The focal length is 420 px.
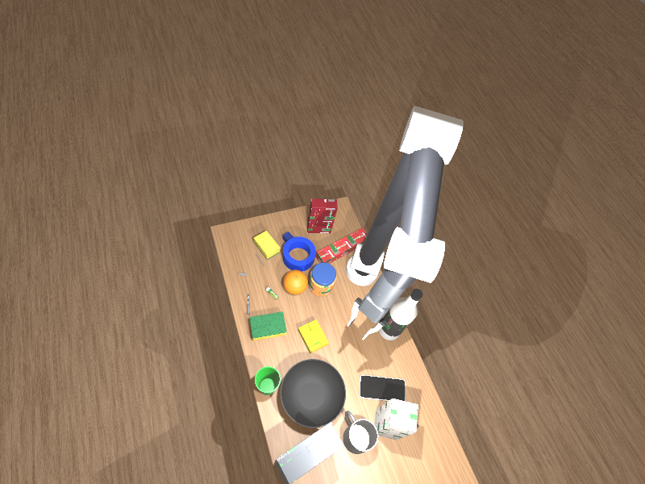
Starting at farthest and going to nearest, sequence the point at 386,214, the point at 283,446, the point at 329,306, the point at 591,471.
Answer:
the point at 591,471
the point at 329,306
the point at 283,446
the point at 386,214

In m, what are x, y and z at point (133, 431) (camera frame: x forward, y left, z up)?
(1.784, 0.801, -0.801)

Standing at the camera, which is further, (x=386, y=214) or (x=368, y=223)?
(x=368, y=223)

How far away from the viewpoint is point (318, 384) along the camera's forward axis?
1.292 m

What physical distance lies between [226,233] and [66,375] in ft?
3.458

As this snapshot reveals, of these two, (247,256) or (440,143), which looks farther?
(247,256)

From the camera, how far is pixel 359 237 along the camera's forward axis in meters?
1.538

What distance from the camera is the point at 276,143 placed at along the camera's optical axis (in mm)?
2698

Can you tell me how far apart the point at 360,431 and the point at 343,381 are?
5.96 inches

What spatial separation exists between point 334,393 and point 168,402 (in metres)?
0.961

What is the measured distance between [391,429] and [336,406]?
18.7 centimetres

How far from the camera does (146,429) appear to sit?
5.882ft

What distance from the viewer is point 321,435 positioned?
1.036 meters

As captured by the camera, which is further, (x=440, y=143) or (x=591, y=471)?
(x=591, y=471)

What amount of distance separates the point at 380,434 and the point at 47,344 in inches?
62.41

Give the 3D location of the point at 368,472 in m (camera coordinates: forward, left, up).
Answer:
(1.191, -0.129, -0.651)

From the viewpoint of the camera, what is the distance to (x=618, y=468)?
1949mm

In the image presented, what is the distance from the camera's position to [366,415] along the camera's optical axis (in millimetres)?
1267

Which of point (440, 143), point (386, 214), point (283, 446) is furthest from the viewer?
point (283, 446)

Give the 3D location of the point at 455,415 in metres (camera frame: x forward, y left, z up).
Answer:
(1.980, -0.627, -0.813)

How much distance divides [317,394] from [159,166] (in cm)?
179.0

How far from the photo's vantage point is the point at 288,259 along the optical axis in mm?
1447

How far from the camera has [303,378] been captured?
50.82 inches
